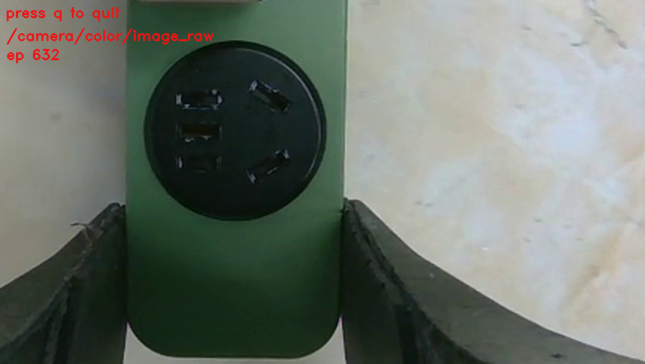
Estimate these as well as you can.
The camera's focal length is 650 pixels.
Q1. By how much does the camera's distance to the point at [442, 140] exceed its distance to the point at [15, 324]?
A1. Around 9.3 cm

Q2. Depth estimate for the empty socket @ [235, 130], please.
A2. Around 12.7 cm

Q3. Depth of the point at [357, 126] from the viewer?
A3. Around 16.7 cm

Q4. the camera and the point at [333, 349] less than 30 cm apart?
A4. Yep

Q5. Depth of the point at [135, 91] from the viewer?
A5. Around 12.4 cm

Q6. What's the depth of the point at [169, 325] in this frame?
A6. Around 13.3 cm

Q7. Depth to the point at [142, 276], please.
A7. Around 13.0 cm

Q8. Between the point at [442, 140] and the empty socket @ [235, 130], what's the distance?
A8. Around 6.5 cm

